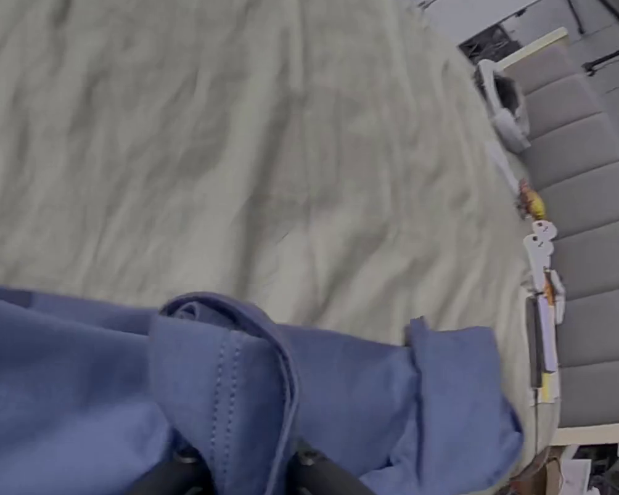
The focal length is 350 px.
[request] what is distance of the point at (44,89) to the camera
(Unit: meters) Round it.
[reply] Depth: 0.12 meters.
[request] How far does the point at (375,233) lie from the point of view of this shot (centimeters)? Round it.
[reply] I'd estimate 26 centimeters.
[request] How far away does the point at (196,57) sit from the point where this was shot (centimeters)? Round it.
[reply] Depth: 19 centimeters.
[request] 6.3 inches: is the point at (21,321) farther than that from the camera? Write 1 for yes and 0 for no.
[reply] 0
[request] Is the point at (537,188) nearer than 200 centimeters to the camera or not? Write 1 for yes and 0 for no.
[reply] 1
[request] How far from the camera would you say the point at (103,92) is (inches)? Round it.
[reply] About 6 inches from the camera.
